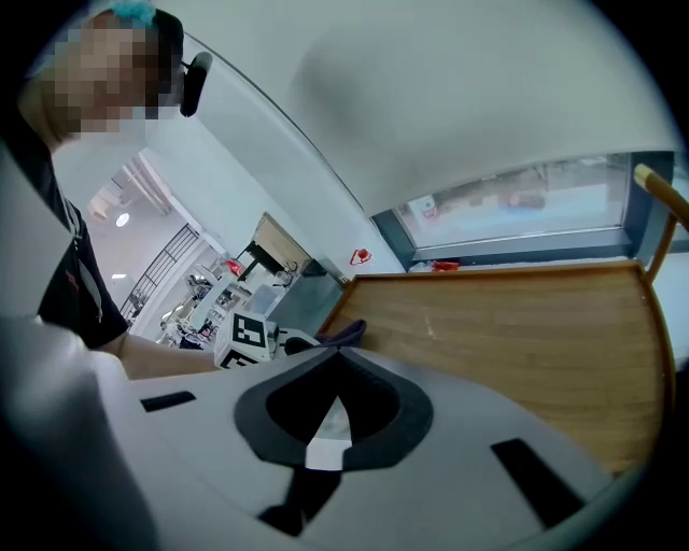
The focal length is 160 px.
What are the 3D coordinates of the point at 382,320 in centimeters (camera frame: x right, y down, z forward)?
(8.6, 11.0, 34.4)

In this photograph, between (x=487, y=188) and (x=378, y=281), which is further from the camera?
(x=487, y=188)

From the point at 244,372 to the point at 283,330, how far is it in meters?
0.253

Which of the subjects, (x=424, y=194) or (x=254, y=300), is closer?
(x=424, y=194)

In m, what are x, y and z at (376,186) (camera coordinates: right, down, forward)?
(0.100, -0.255, 0.460)

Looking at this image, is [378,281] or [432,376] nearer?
[432,376]

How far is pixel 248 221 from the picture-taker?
0.673m

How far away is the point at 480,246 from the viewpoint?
1.714 ft

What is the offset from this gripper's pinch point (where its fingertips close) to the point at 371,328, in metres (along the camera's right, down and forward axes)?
(0.070, 0.077, 0.240)

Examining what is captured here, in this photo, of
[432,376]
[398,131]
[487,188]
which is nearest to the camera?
[432,376]

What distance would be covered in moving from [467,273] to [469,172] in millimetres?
232

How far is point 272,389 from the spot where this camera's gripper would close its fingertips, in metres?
0.056

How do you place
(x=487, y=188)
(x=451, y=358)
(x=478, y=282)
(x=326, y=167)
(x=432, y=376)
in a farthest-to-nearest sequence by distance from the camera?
(x=487, y=188), (x=326, y=167), (x=478, y=282), (x=451, y=358), (x=432, y=376)

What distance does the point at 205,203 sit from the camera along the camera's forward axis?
942mm

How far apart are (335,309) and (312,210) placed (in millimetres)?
308

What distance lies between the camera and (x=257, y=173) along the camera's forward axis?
385 mm

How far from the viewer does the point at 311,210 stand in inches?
18.91

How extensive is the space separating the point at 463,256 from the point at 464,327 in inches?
18.14

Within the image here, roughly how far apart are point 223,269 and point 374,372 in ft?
18.223

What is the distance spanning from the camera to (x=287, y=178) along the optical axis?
435 millimetres

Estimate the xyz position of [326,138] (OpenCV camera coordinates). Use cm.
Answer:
(-5.0, -39.5, 40.8)

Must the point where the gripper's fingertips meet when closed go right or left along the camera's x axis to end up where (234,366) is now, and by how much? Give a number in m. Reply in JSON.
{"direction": "left", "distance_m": 0.151}

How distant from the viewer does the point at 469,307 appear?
0.236 m

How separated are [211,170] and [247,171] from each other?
310 mm

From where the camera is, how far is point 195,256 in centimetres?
466.9

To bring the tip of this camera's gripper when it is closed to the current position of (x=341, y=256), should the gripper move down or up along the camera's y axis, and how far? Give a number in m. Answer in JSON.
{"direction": "up", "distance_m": 0.098}

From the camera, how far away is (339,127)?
363mm
